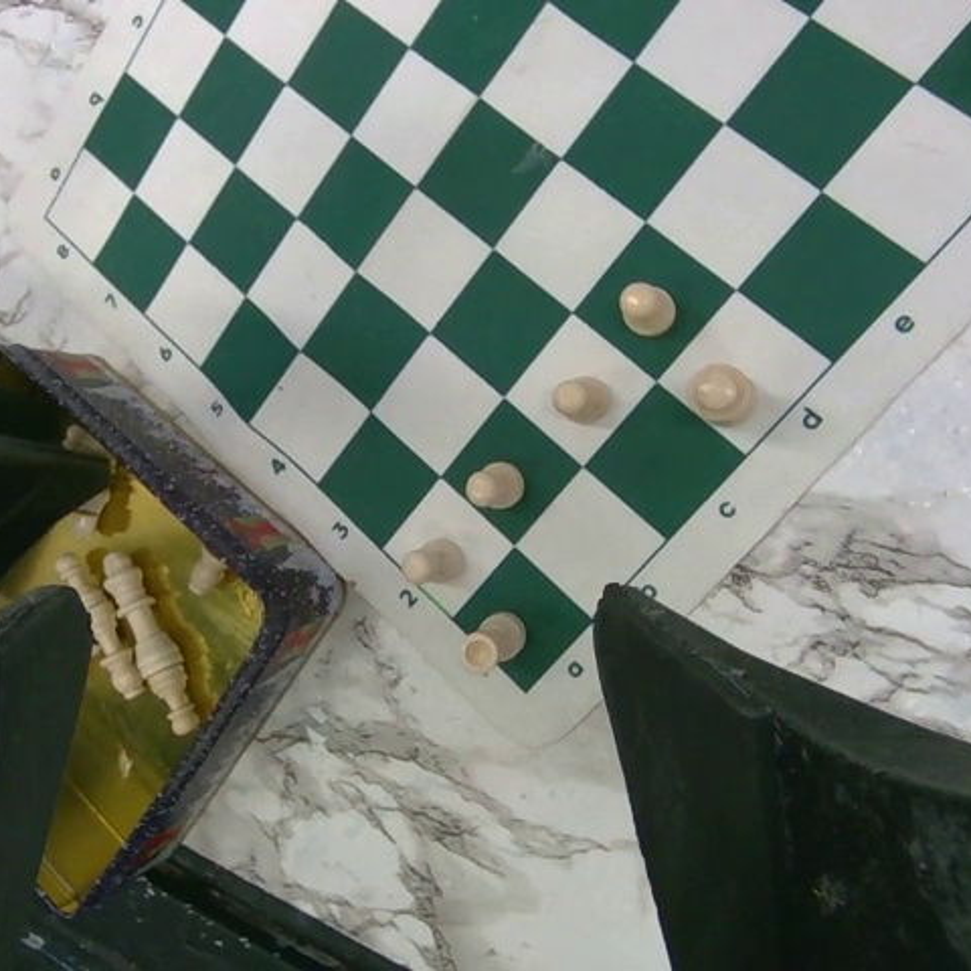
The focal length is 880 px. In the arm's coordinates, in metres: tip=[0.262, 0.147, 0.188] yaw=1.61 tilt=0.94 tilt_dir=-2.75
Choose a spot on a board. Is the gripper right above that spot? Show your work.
Board: pixel (361, 191)
Going straight down, the gripper lands at: (570, 540)
Offset right in the picture ≈ -0.077 m
Offset up in the picture ≈ 0.130 m
Picture right, in the arm's axes = (cos(yaw), sin(yaw)) = (cos(1.61), sin(1.61)) = (-0.039, 0.999)
Picture up, in the arm's axes = (-sin(yaw), cos(yaw)) = (-0.999, -0.039)
Move = offset right * picture right + offset up * picture up = -0.077 * (-0.039, 0.999) + 0.130 * (-0.999, -0.039) = (-0.127, -0.082) m
Target = tip + move = (0.262, 0.147) + (-0.127, -0.082) = (0.135, 0.065) m
Length of the move = sqrt((-0.127)^2 + (-0.082)^2) = 0.151 m
Lined up (within 0.02 m)? 0.151 >= 0.02, so no
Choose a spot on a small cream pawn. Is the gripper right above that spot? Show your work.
Small cream pawn: pixel (492, 646)
Going straight down, the gripper lands at: (570, 540)
Offset right in the picture ≈ -0.021 m
Offset up in the picture ≈ -0.034 m
Picture right, in the arm's axes = (cos(yaw), sin(yaw)) = (cos(1.61), sin(1.61)) = (-0.039, 0.999)
Picture up, in the arm's axes = (-sin(yaw), cos(yaw)) = (-0.999, -0.039)
Move = offset right * picture right + offset up * picture up = -0.021 * (-0.039, 0.999) + (-0.034) * (-0.999, -0.039) = (0.035, -0.020) m
Target = tip + move = (0.262, 0.147) + (0.035, -0.020) = (0.297, 0.127) m
Length of the move = sqrt(0.035^2 + (-0.020)^2) = 0.040 m
Lined up (within 0.02 m)? 0.040 >= 0.02, so no
